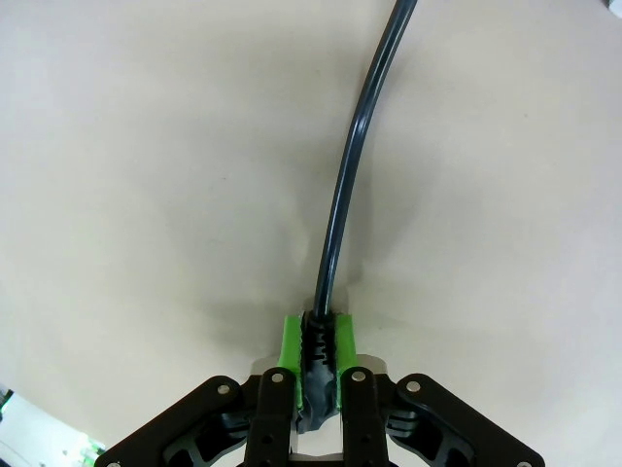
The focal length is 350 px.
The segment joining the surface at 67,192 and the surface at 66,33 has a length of 0.08 metres.
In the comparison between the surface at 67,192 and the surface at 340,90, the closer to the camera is the surface at 340,90.
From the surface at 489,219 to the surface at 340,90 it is 0.08 metres.
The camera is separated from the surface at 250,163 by 0.14 metres.
